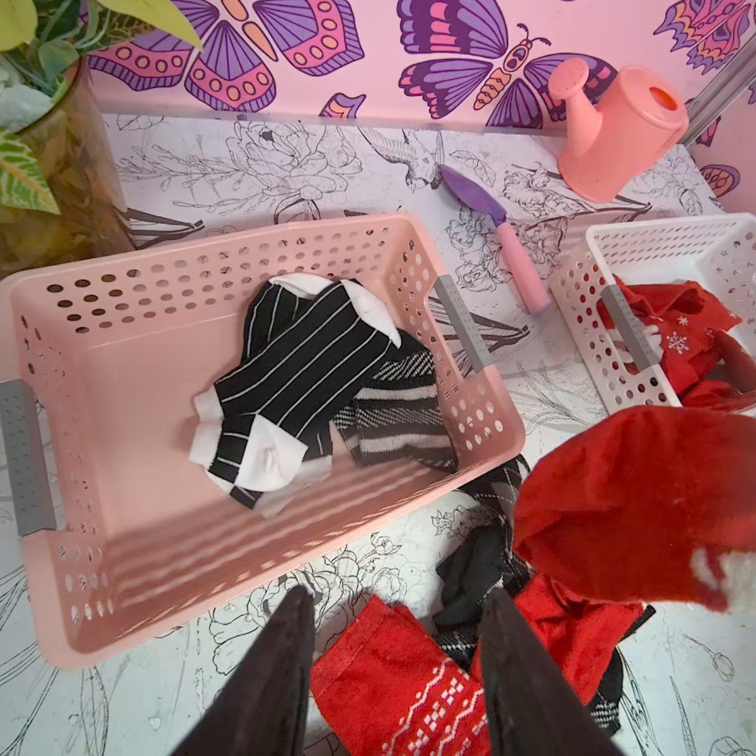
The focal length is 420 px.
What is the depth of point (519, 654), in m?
0.071
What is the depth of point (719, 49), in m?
0.621
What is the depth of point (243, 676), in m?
0.068
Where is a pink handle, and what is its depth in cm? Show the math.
Pixel: (532, 290)
Edge pixels: (502, 223), (541, 311)
Apparent span = √((541 − 502)² + (311 − 223)²) = 96 px
Physical span ≈ 10.3 cm
Depth = focal length × physical span / apparent span = 420 × 10.3 / 96 = 45.1 cm
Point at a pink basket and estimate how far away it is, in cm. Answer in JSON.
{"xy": [116, 334], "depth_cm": 32.7}
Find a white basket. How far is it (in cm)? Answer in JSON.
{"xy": [717, 250], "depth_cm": 56.7}
